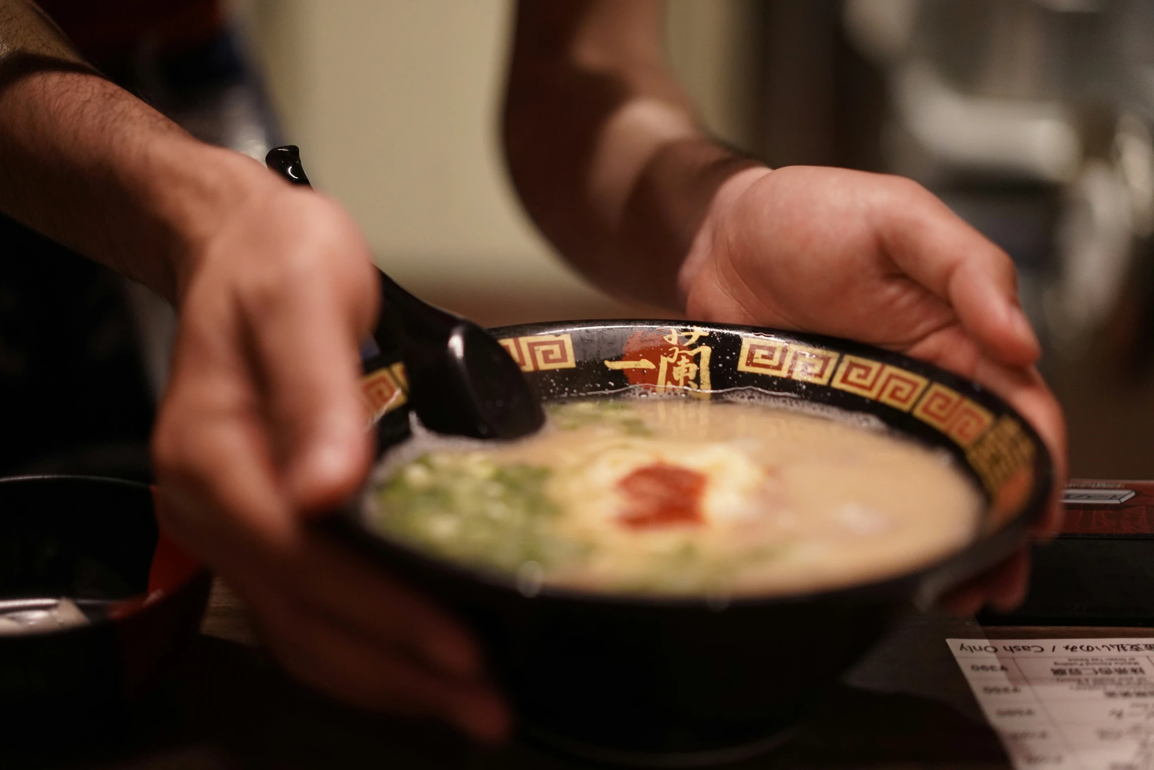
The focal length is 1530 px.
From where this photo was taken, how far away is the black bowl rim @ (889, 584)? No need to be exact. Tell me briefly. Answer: The range from the camera to the black bowl rim @ (889, 584) is 43 cm.
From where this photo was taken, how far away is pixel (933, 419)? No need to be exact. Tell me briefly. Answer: The range from the camera to pixel (933, 419) is 59 cm.
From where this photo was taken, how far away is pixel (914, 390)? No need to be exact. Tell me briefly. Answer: The range from the camera to pixel (914, 390) is 61 cm.
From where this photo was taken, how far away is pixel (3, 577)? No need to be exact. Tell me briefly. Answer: The range from the camera to pixel (3, 577) is 59 cm.
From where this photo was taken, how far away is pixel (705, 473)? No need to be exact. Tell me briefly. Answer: The range from the camera to pixel (705, 473) is 56 cm.
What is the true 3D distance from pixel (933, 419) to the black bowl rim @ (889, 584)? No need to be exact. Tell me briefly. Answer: The estimated distance from the black bowl rim @ (889, 584) to pixel (933, 419) is 18 cm.
